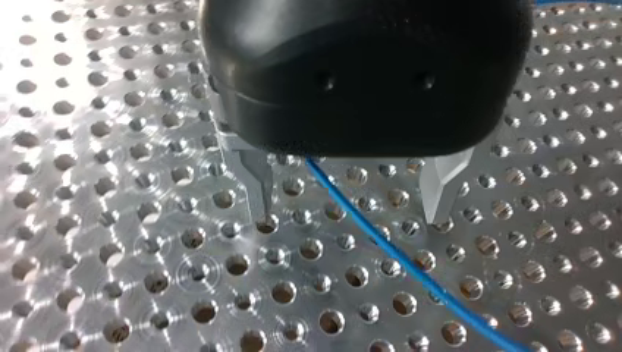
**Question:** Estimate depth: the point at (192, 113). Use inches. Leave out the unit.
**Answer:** 7.8

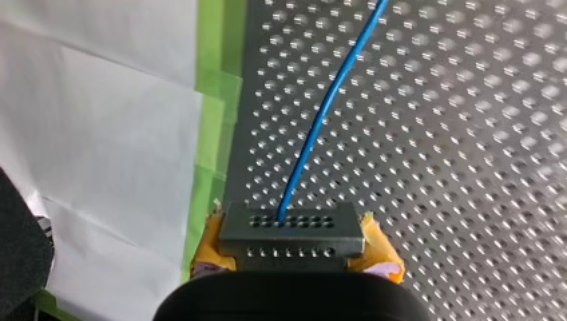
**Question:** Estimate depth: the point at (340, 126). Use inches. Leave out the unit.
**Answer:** 14.3

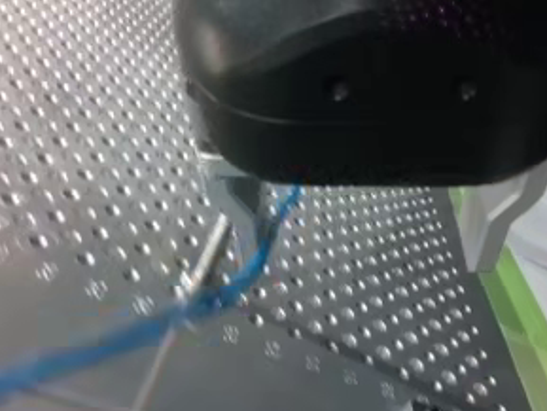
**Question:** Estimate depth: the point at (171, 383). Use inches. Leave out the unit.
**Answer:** 8.8

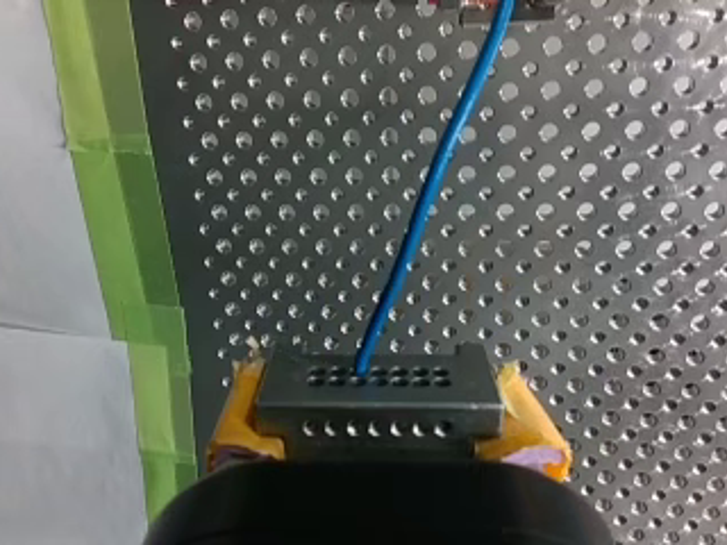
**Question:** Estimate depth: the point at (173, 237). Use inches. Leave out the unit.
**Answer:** 15.8

